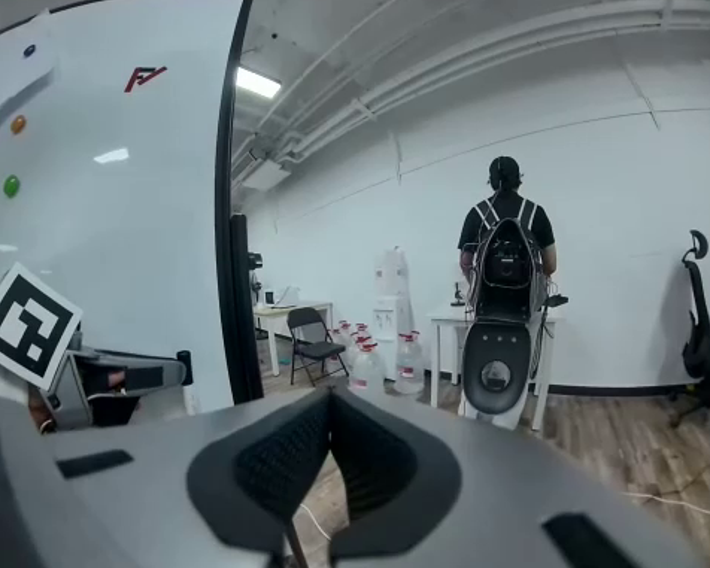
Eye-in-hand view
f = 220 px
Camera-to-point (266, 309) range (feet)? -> 9.4 ft
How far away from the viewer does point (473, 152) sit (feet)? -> 6.2 ft
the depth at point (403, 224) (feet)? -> 7.9 ft
